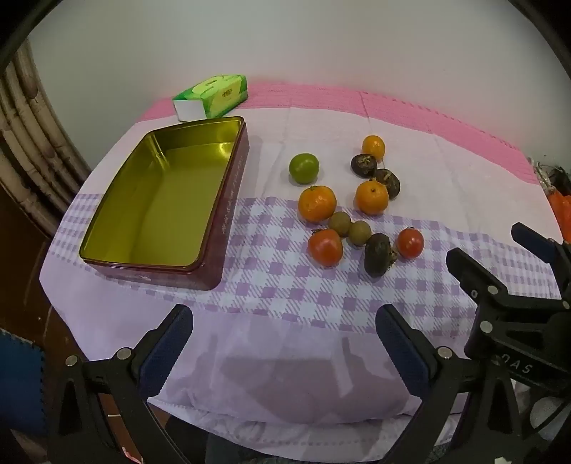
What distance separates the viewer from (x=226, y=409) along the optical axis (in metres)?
0.142

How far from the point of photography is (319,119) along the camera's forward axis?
1.158 ft

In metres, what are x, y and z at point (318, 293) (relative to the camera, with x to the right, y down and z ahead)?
(0.031, 0.046, 0.196)

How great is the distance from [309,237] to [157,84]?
662mm

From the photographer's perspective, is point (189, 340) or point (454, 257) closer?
point (454, 257)

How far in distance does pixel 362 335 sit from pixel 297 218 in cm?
13.8

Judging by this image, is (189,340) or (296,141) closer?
(189,340)

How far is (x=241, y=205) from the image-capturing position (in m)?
0.255

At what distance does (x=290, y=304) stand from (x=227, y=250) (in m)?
0.088

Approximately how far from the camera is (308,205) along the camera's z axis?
0.216 metres

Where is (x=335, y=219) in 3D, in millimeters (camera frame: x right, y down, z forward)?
(52, -23, 217)

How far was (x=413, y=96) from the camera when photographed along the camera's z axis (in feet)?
1.306

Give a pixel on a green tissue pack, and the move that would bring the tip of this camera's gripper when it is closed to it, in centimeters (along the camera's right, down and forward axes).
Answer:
(214, 95), offset (-12.9, -30.8, 19.8)

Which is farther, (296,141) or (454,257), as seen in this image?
(296,141)

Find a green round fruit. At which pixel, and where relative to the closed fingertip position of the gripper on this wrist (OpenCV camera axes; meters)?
(303, 168), offset (0.023, -0.121, 0.116)

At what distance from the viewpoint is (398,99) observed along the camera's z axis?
1.381ft

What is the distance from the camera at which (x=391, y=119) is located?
36.3 centimetres

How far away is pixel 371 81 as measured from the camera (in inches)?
15.81

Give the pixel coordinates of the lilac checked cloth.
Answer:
(286,296)

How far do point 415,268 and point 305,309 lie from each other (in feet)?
0.416

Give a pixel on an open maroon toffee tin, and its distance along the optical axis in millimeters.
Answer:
[234,186], 244 millimeters
